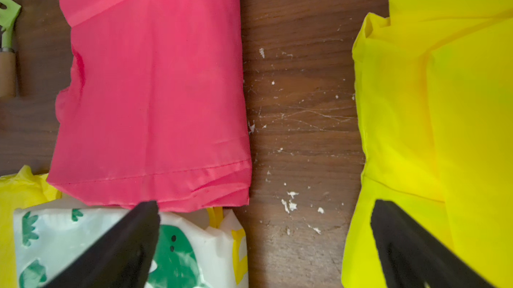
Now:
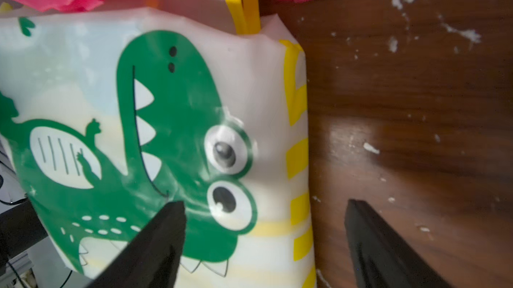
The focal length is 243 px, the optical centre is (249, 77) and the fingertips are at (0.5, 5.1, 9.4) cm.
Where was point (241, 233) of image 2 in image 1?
out of view
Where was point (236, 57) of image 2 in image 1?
[208, 246]
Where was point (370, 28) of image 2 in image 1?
[277, 221]
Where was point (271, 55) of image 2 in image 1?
[226, 245]
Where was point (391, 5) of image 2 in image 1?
[284, 210]
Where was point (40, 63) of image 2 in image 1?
[78, 240]
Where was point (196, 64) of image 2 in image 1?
[186, 248]
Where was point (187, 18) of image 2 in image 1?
[183, 218]
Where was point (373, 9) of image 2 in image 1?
[277, 211]
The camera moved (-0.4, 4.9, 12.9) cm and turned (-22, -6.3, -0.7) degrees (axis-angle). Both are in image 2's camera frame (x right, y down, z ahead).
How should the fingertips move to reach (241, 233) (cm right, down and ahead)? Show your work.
Match in image 1: out of view, so can't triangulate
Depth ≈ 11.2 cm
Right of the camera ≈ -0.4 cm
Down from the camera ≈ 6.7 cm
From the fingertips = (right, down, depth) - fingertips = (-0.4, 6.7, 11.2) - (0.5, 5.1, 9.4) = (-0.9, 1.6, 1.8) cm
If I closed now, would that point be between the fingertips? no
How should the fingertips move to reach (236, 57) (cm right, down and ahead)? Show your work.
Match in image 1: (208, 246)
Lens distortion: small, but non-square pixels can throw off triangulation
Depth ≈ 9.8 cm
Right of the camera = (x - centre x) * depth / focal length = (236 - 249) * 9.8 / 243 = -0.5 cm
Down from the camera = (y - centre y) * depth / focal length = (57 - 77) * 9.8 / 243 = -0.8 cm
From the fingertips = (right, down, depth) - fingertips = (-0.5, -0.8, 9.8) - (0.5, 5.1, 9.4) = (-1.0, -5.9, 0.4) cm
If I closed now, would that point be between the fingertips? no
